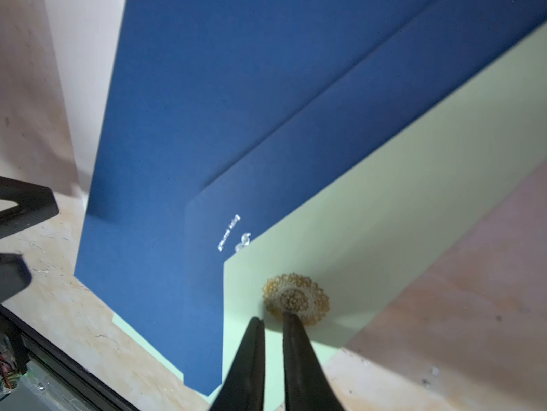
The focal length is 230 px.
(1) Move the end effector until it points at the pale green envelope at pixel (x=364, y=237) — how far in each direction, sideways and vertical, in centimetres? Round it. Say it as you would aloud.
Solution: right three centimetres, up four centimetres
